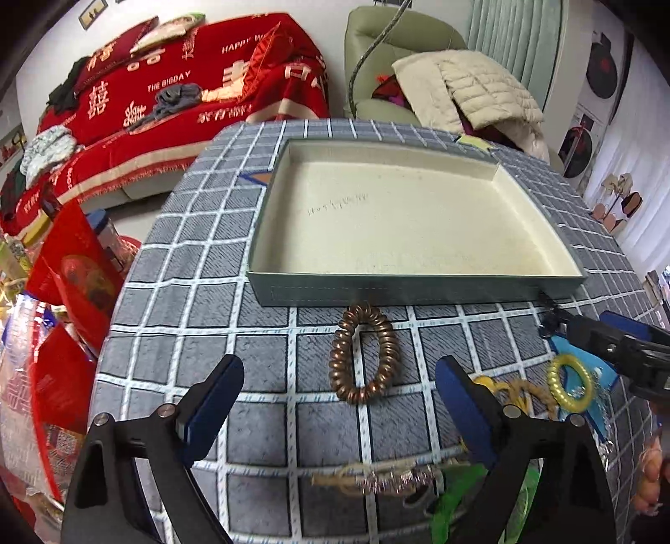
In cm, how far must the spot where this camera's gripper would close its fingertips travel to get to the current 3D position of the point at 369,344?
3.4

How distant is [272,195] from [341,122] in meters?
0.30

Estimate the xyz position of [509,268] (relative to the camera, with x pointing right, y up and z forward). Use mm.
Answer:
(160, 16, 202)

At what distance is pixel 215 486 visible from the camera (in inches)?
3.84

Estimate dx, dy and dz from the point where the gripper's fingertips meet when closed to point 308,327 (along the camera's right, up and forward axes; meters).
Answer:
(-0.018, 0.009, 0.031)

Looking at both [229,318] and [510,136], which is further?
[510,136]

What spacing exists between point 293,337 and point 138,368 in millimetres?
115

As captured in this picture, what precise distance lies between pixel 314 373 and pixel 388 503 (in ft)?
0.29

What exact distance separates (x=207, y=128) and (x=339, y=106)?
938 millimetres

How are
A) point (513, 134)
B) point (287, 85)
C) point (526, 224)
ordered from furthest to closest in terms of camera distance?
point (287, 85), point (513, 134), point (526, 224)

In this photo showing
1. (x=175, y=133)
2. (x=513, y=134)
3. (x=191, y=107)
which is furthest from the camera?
(x=191, y=107)

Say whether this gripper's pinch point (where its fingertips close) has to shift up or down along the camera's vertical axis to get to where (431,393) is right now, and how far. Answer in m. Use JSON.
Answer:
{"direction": "down", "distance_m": 0.029}

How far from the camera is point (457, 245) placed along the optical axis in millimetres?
214

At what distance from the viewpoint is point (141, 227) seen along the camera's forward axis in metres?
1.01

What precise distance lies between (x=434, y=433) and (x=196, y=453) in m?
0.12

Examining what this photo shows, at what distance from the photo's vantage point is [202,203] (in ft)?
0.78

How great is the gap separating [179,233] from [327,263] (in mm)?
149

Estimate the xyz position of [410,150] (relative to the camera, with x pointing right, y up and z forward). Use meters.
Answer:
(0.090, 0.169, 0.281)

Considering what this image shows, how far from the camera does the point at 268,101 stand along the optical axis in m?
0.71

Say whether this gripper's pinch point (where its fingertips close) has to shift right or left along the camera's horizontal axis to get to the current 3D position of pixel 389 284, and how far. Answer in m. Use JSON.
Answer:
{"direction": "right", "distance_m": 0.031}

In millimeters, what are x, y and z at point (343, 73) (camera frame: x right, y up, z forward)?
(35, 1313, 1197)

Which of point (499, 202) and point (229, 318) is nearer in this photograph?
point (229, 318)

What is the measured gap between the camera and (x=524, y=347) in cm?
15.6

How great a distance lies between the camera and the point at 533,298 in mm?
177

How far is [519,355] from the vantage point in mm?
152

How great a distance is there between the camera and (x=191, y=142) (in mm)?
794
